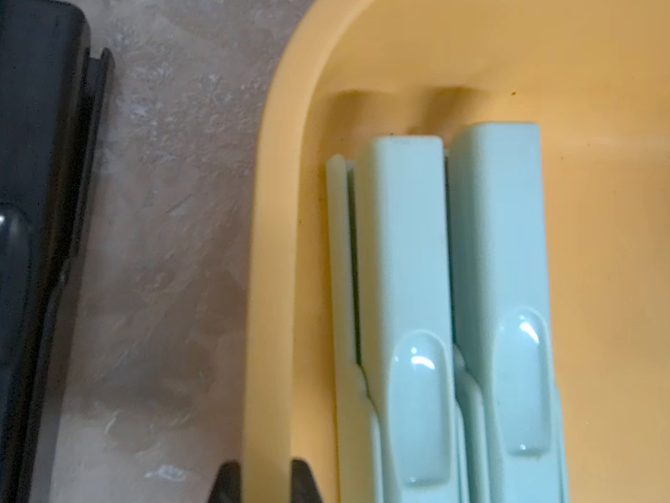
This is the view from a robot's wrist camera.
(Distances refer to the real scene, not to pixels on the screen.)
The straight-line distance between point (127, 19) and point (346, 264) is 10.1 centimetres.
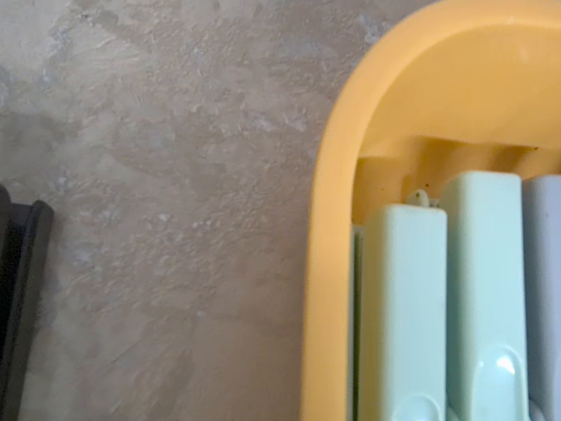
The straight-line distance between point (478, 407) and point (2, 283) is 12.6 centimetres.
